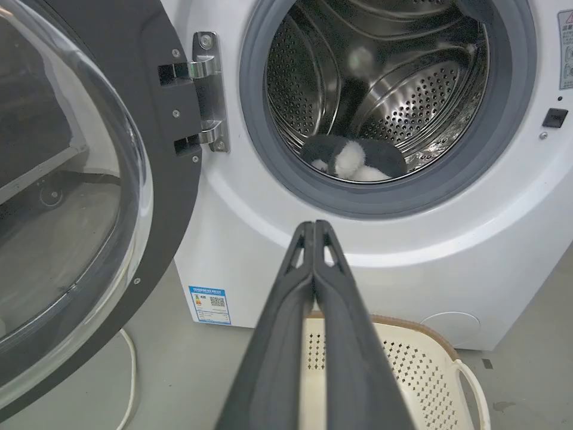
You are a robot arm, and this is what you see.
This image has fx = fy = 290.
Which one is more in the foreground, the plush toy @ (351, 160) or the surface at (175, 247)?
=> Comparing the plush toy @ (351, 160) and the surface at (175, 247), the smaller distance from the camera belongs to the surface at (175, 247).
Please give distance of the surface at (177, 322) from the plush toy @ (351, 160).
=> Measured point to point, the surface at (177, 322) and the plush toy @ (351, 160) are 20.7 in apart.
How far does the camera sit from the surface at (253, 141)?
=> In this image, the depth of the surface at (253, 141) is roughly 17.1 in.
